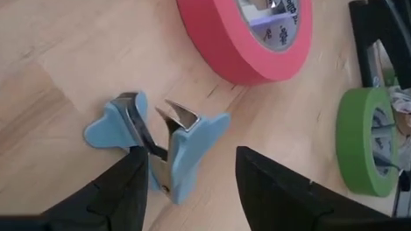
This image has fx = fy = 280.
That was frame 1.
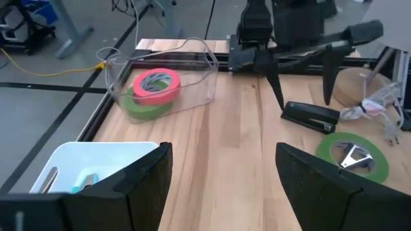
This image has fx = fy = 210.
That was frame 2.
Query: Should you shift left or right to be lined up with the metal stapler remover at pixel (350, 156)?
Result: right
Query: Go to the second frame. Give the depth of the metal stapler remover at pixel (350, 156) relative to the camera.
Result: 40.8 centimetres
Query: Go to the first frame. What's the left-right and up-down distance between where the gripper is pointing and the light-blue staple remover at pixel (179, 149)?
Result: 0.6 centimetres left and 1.0 centimetres up
